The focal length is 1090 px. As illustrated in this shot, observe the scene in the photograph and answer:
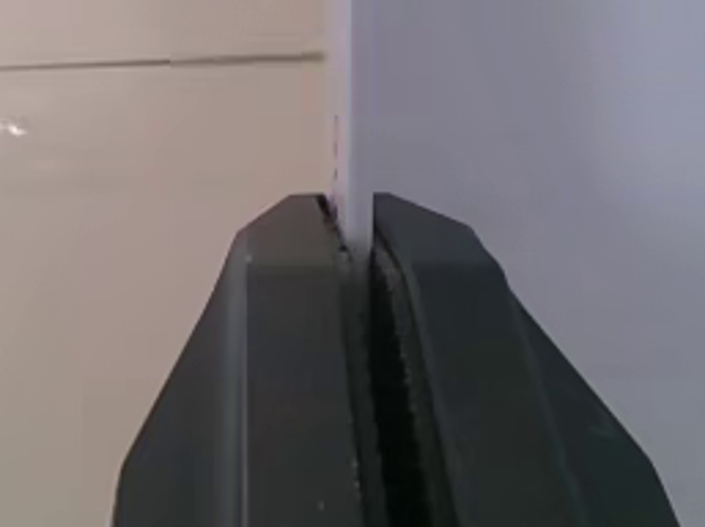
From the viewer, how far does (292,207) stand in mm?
90

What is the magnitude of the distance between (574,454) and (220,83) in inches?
7.79

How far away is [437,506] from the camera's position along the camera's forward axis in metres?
0.063

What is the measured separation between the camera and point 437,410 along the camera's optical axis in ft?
0.220

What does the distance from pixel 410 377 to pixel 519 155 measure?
4.3 cm

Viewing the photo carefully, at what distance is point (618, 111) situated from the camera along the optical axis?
0.361ft

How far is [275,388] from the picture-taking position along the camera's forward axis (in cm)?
6.7

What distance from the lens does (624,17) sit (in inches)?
4.40

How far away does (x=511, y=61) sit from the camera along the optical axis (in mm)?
108

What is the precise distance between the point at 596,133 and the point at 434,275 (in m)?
0.040

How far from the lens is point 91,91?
26.8 centimetres

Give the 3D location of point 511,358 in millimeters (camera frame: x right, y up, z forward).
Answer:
(10, -6, 71)

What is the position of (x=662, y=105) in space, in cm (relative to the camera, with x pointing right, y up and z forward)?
(3.1, 1.6, 11.1)

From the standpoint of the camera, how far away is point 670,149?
0.111m

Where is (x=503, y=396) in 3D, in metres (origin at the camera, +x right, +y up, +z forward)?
(0.009, -0.008, 0.069)
